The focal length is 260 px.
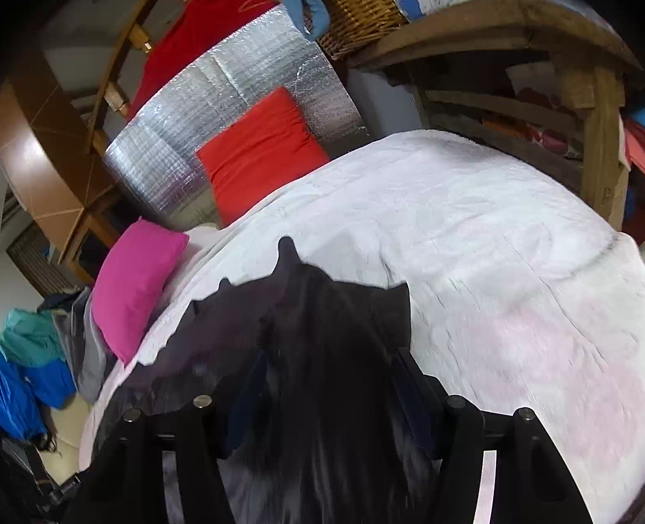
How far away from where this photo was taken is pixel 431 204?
1.031 feet

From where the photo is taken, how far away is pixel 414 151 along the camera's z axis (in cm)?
45.8

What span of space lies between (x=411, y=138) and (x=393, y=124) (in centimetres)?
43.3

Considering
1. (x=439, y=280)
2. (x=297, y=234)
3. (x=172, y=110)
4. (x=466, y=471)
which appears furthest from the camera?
(x=172, y=110)

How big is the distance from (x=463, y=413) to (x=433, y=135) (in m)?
0.572

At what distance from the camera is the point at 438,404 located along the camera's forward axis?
6.9cm

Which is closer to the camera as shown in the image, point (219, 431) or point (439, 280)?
point (219, 431)

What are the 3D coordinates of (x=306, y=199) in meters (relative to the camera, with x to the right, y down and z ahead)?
(-0.032, -0.131, 0.527)

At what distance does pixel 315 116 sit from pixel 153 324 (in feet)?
2.749

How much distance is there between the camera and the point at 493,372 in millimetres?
145

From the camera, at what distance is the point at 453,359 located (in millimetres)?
171

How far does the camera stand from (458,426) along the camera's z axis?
56mm

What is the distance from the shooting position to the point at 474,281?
20.7cm

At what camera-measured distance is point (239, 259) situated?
19.74 inches

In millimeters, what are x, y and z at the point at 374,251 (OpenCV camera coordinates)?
(63, -13, 308)

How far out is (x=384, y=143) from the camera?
57.6 cm

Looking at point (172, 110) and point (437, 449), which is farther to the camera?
point (172, 110)

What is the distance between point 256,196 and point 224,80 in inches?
19.20

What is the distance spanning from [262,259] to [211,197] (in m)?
0.722

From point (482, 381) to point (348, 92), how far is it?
0.950 m

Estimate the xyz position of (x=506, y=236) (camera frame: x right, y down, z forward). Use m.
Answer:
(0.192, -0.031, 0.218)

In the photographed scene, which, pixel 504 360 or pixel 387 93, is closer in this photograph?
pixel 504 360

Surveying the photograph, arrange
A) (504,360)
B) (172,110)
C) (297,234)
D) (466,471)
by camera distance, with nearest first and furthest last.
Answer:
(466,471) < (504,360) < (297,234) < (172,110)
